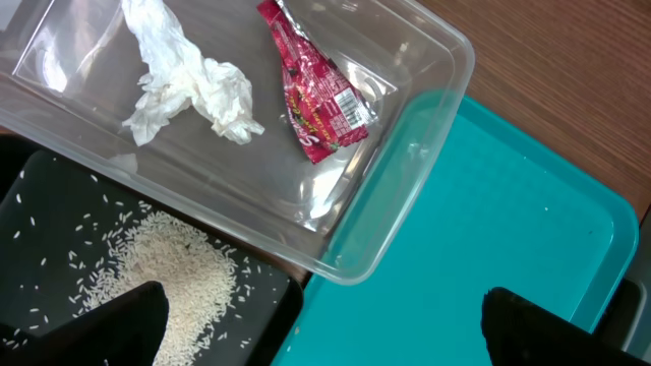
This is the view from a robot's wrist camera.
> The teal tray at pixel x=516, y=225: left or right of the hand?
right
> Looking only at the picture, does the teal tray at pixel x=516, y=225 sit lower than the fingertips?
no
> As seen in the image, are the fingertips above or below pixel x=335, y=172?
below
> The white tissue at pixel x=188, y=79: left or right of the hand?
left
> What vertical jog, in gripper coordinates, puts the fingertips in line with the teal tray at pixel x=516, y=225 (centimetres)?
down: 12.1 cm
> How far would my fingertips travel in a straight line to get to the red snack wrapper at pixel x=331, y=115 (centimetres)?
21.1 cm
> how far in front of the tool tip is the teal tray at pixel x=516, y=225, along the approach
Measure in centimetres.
22.6 cm
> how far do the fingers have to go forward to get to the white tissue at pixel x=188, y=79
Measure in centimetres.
18.0 cm
